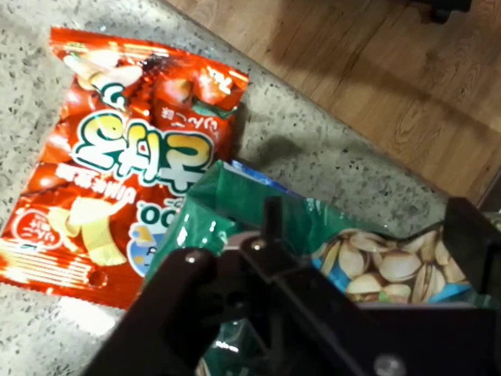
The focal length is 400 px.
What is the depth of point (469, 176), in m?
1.079
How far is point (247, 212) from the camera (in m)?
0.180
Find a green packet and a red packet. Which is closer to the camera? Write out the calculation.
Green packet: at (396, 264), depth: about 17.2 cm
Red packet: at (106, 163), depth: about 20.8 cm
Depths: 17.2 < 20.8
Answer: green packet
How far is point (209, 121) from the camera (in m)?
0.212
